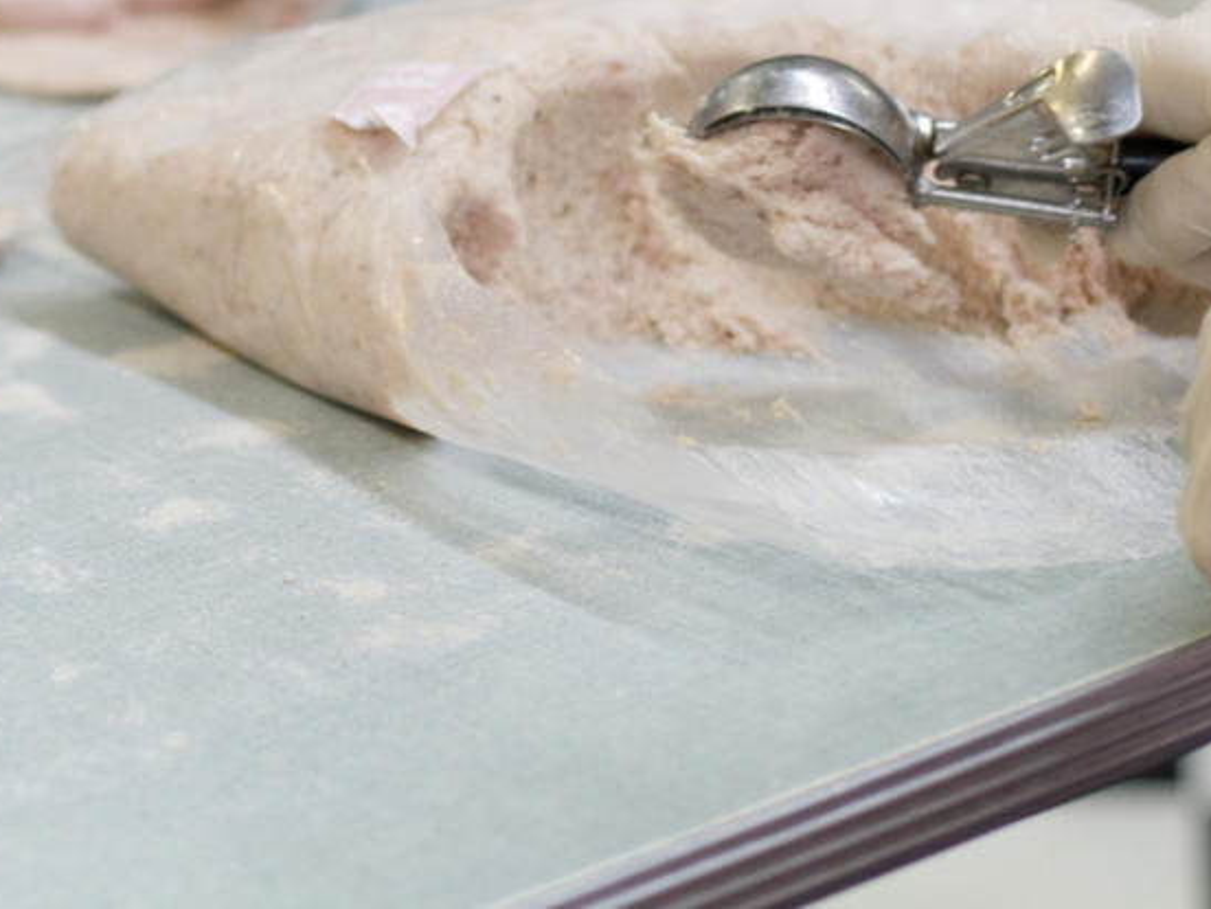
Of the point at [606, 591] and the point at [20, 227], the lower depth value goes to the point at [606, 591].
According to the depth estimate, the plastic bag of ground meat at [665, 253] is 102.0 centimetres from the camera.
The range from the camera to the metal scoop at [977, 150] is 94.0 centimetres.
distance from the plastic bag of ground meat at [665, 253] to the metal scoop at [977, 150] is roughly 11.6 centimetres
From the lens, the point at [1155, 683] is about 85.1 centimetres away.
